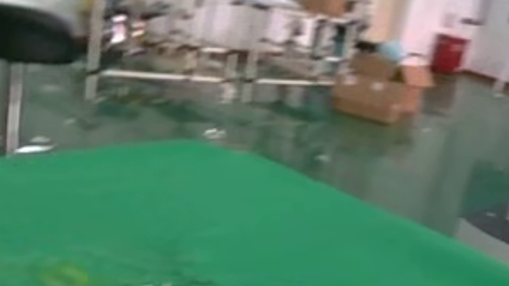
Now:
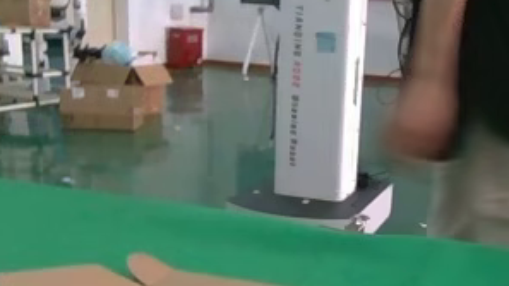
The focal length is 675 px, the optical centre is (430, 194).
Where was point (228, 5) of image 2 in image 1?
[498, 22]
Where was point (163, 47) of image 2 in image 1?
[429, 50]
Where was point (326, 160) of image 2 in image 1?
out of view
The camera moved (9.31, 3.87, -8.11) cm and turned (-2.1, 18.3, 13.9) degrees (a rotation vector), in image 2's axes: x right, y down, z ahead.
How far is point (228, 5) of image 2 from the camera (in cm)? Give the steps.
Same point in image 1: (498, 22)
Lens distortion: small
Without the rotation = (498, 22) rotated by (2.1, -18.3, -13.9) degrees = (233, 5)
Shift in x = 233 - 228 = 5 px, too small to triangulate
Depth by eye ≈ 713.4 cm
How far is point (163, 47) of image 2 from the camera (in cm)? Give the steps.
Same point in image 1: (429, 50)
Lens distortion: small
Without the rotation = (429, 50) rotated by (2.1, -18.3, -13.9) degrees = (165, 46)
Shift in x = 165 - 163 = 2 px, too small to triangulate
Depth by eye ≈ 685.3 cm
